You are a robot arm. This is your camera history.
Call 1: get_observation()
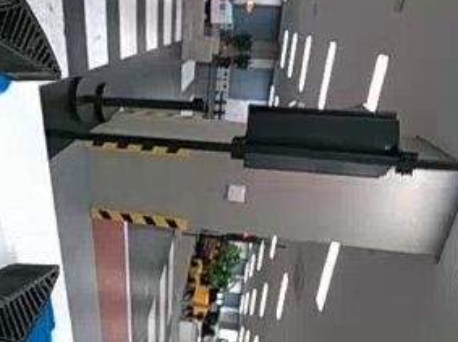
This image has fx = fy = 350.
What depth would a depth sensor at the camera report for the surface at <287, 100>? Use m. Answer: 9.39
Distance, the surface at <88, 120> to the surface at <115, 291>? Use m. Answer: 2.15
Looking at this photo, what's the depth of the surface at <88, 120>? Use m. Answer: 2.57
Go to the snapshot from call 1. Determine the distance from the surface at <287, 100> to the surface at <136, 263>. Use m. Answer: 6.34
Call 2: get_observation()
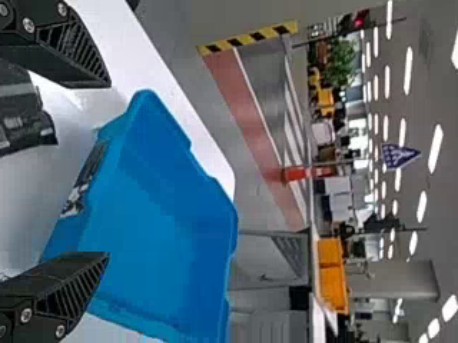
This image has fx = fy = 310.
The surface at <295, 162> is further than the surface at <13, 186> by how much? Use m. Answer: 6.37
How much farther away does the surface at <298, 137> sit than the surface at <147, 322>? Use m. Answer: 7.08
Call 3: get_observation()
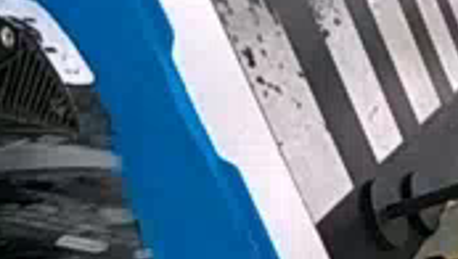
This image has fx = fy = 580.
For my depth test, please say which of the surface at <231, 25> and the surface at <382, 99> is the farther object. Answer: surface at <382, 99>
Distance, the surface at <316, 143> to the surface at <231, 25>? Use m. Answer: 0.56
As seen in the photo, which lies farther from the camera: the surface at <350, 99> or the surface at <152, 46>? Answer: surface at <350, 99>
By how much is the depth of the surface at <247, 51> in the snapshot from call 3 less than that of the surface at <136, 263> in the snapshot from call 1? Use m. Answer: 2.53
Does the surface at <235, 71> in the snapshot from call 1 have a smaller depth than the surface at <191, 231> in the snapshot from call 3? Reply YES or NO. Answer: NO
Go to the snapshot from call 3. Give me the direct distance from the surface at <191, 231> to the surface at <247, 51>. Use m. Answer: 1.71
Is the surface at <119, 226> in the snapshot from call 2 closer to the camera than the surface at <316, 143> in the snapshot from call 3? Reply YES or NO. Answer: YES
